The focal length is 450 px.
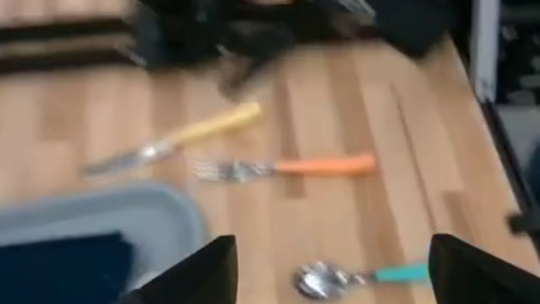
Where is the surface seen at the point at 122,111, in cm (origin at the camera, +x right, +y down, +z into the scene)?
(-17.0, -4.6, 52.8)

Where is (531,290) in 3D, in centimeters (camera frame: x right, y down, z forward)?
(4.4, 2.3, 7.0)

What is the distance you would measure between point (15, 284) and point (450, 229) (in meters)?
0.432

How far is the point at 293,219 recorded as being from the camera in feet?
1.500

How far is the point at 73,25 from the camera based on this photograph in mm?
573

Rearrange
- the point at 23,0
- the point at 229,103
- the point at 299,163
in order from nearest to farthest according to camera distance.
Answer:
the point at 299,163
the point at 229,103
the point at 23,0

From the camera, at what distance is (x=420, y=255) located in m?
0.433

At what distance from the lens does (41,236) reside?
45.6 centimetres

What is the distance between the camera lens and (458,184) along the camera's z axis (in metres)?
0.470

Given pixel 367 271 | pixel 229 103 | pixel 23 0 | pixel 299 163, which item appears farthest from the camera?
pixel 23 0

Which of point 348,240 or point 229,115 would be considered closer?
point 348,240

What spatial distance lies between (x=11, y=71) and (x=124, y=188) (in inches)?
8.91

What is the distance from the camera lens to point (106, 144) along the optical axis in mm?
507

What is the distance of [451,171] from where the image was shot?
478 mm

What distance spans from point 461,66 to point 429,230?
0.227m

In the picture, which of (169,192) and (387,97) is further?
(387,97)

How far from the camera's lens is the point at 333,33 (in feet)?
1.883

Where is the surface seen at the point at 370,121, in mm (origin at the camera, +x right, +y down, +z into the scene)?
(117, -36, 513)

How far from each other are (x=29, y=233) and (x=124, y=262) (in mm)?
107

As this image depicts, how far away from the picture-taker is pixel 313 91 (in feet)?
1.756

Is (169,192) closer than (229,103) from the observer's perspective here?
Yes

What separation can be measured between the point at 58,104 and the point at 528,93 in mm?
714

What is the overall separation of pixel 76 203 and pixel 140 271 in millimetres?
101
